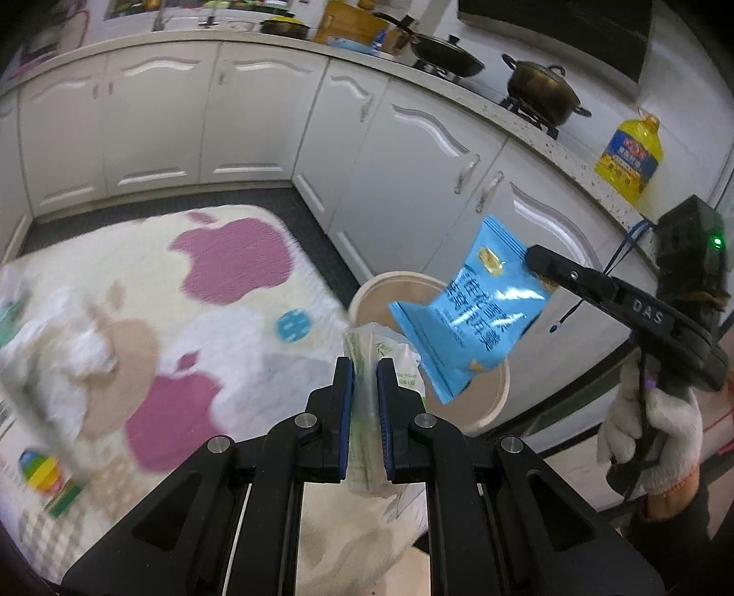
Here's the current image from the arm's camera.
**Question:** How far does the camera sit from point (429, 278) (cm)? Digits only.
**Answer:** 46.7

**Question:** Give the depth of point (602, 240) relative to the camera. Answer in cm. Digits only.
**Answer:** 35.6

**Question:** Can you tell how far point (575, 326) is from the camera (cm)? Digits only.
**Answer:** 42.6

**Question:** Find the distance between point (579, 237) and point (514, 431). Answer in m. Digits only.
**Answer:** 0.479

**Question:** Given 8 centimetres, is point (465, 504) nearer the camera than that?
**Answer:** yes

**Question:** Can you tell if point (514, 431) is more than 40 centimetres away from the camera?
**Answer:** yes

